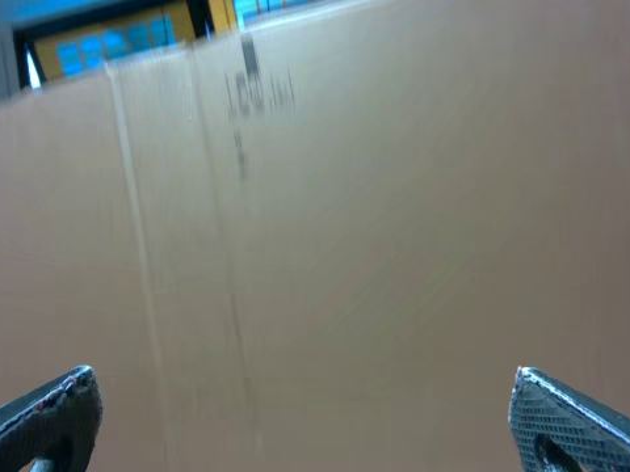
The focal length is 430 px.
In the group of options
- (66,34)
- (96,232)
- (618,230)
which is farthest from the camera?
(66,34)

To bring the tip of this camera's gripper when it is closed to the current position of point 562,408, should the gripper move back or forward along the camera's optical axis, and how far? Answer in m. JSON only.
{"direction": "back", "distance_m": 0.017}

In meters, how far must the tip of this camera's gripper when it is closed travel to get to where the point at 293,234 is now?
0.556

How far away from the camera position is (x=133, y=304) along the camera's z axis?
668mm

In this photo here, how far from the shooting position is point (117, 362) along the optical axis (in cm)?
66.6

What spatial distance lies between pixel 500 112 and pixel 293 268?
0.384 m

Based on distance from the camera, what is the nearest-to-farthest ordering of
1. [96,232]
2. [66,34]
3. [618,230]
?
[618,230]
[96,232]
[66,34]

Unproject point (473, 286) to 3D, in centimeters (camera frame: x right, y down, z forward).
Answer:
(22.8, 7.3, 62.2)

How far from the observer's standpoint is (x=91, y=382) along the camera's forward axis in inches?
3.59

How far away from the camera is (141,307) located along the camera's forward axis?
66.6cm

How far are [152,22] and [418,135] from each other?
0.832 m

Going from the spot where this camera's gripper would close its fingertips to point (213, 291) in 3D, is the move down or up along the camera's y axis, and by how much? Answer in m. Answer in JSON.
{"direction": "down", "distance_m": 0.052}

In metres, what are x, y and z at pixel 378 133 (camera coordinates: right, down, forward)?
(0.095, -0.155, 0.644)

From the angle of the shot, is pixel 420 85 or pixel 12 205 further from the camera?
pixel 12 205

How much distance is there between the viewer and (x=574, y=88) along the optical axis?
2.042 feet

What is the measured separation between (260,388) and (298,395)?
0.192ft

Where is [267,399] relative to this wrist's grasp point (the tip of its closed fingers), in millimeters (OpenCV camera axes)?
(-70, 212, 545)

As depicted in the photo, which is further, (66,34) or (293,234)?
(66,34)

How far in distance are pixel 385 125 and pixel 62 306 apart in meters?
0.591

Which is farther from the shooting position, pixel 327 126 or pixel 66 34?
pixel 66 34

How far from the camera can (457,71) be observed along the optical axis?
2.095 ft

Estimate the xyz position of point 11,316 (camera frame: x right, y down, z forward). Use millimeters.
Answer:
(-505, 134, 688)

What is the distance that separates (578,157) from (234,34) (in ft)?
1.813

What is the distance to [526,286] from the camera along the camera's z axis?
616 mm

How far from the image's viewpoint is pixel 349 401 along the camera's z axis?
62.9 centimetres

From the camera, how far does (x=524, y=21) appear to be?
0.633 m

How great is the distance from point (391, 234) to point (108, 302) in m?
0.460
